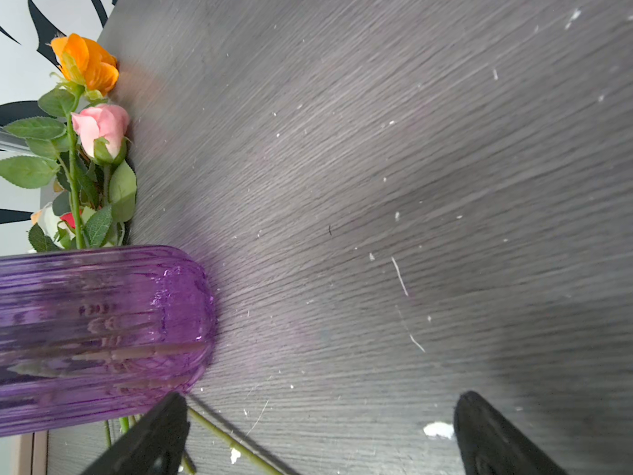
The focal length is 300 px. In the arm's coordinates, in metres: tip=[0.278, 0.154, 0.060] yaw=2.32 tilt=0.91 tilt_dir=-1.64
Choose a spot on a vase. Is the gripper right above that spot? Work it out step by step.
Vase: at (47, 333)
Where the gripper would land: (396, 371)
Error right in the picture ≈ -0.145 m
Error up in the picture ≈ 0.012 m
Picture right, in the arm's axes = (cos(yaw), sin(yaw)) = (cos(2.32), sin(2.32)) = (-0.681, 0.732)
Picture up, in the arm's axes = (-sin(yaw), cos(yaw)) = (-0.732, -0.681)
Move = error right × picture right + error up × picture up = -0.145 × (-0.681, 0.732) + 0.012 × (-0.732, -0.681) = (0.090, -0.114) m
Goal = tip + move = (0.278, 0.154) + (0.090, -0.114) = (0.368, 0.040) m
Distance to move = √(0.090² + (-0.114)²) = 0.145 m
Lined up (within 0.02 m)? 0.145 ≥ 0.02, so no
